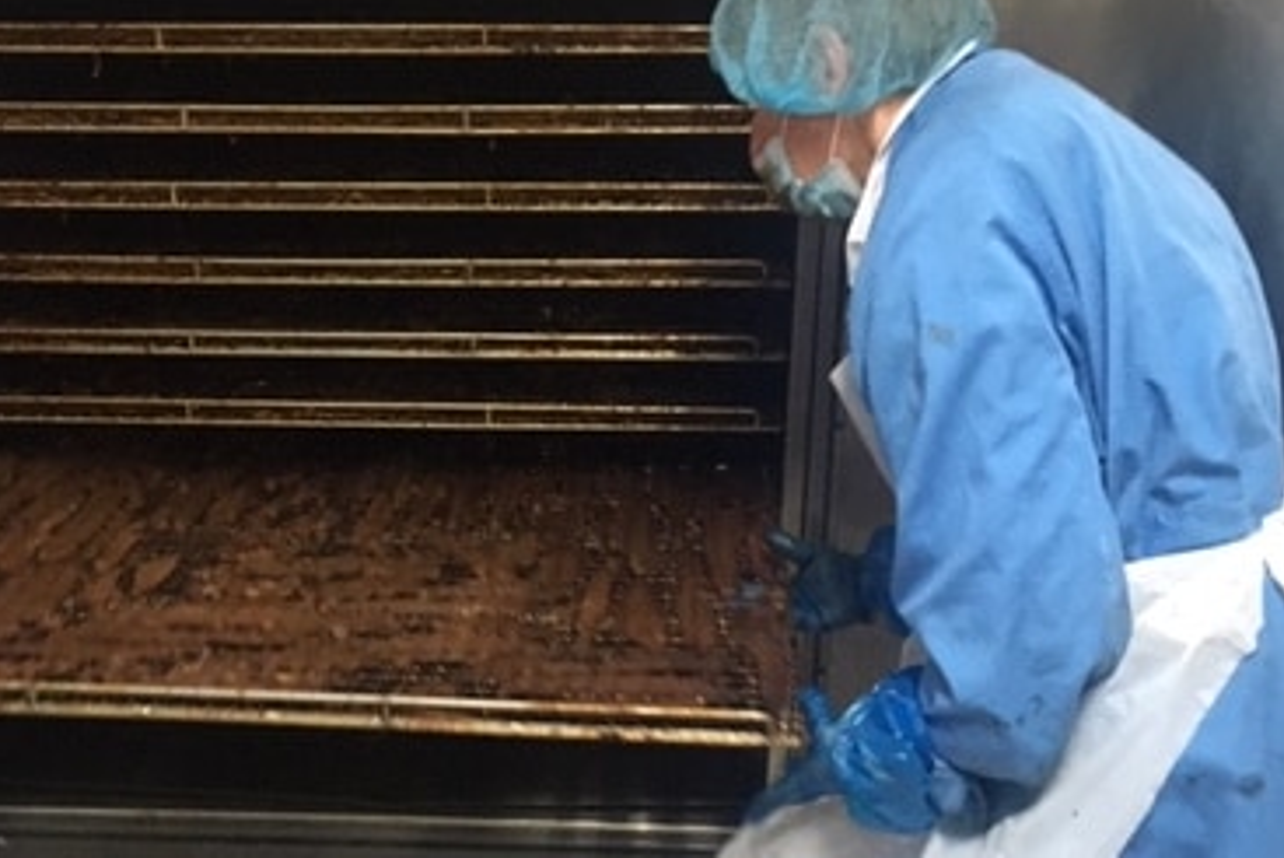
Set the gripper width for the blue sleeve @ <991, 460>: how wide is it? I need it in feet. 0.6 feet
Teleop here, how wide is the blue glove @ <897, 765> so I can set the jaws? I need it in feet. 0.3 feet
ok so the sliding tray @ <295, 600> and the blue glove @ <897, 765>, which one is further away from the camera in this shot the sliding tray
